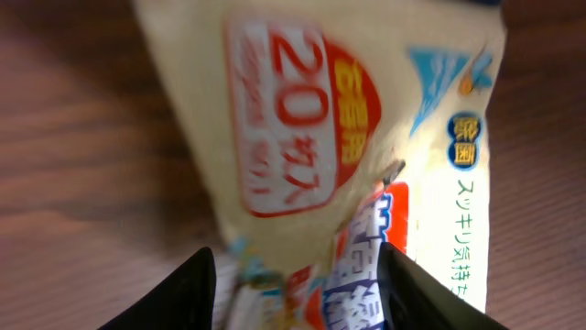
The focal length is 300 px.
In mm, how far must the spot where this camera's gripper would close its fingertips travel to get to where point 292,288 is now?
15

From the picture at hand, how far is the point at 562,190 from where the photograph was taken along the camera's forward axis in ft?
0.43

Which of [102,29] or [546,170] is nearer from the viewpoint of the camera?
[102,29]

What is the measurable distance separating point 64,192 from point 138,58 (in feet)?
0.18

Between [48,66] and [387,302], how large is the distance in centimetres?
13.9

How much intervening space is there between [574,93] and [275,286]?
0.15m

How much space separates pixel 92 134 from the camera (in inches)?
4.27

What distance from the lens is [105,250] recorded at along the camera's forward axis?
11.2 cm

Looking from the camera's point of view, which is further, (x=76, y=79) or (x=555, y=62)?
(x=555, y=62)

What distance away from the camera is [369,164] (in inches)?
3.95

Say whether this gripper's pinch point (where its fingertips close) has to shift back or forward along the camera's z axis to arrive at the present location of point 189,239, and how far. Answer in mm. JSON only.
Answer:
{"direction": "forward", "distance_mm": 21}

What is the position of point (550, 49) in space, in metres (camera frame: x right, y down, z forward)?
(0.113, -0.049, 0.127)

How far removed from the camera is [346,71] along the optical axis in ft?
0.32

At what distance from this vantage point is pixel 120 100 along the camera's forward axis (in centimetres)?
10.9

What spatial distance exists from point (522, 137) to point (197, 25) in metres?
0.14

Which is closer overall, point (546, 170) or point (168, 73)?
point (168, 73)

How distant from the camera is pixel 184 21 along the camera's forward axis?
4.27 inches

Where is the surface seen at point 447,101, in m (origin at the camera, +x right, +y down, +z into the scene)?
(0.055, -0.022, 0.103)

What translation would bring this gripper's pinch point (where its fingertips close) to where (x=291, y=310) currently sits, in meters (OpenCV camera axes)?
(0.001, 0.018, 0.012)

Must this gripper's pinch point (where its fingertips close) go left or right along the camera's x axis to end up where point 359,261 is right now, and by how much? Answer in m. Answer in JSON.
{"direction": "right", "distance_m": 0.024}

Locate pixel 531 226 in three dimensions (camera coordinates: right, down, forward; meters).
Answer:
(0.107, 0.028, 0.131)

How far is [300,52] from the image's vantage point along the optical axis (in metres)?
0.10

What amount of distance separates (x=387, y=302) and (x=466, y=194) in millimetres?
50

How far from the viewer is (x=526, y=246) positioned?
5.17 inches

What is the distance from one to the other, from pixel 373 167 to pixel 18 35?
13.2cm
